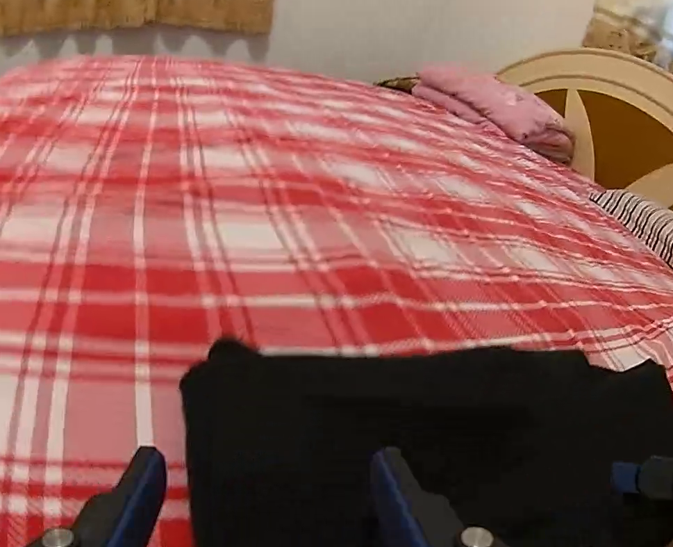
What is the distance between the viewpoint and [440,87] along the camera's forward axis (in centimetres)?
152.2

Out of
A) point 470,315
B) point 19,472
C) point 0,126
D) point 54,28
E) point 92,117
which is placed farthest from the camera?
point 54,28

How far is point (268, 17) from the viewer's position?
1953mm

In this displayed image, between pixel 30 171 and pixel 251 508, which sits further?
pixel 30 171

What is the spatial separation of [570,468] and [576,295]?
0.274 meters

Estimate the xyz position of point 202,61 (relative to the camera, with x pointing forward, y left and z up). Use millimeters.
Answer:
(1178, 384, 684)

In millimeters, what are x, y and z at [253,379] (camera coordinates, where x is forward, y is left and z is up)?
(186, 37, -48)

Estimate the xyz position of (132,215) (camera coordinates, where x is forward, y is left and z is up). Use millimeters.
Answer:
(301, 155, 50)

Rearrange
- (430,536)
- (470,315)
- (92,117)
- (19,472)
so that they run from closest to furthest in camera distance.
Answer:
(430,536)
(19,472)
(470,315)
(92,117)

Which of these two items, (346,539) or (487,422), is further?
(487,422)

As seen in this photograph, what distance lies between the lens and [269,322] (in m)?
0.242

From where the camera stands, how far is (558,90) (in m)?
1.519

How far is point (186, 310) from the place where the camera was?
23.0 centimetres

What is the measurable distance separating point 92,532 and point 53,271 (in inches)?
8.23

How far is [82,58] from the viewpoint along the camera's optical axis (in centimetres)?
104.4

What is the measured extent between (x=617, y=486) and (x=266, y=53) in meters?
2.395

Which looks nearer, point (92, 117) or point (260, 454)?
point (260, 454)

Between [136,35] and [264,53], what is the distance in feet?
2.257

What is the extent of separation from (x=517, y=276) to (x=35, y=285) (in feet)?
1.337

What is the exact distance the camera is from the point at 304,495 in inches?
5.67

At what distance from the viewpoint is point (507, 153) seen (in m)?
1.052

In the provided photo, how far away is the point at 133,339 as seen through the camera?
0.198 m

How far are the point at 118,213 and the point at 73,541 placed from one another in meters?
0.287
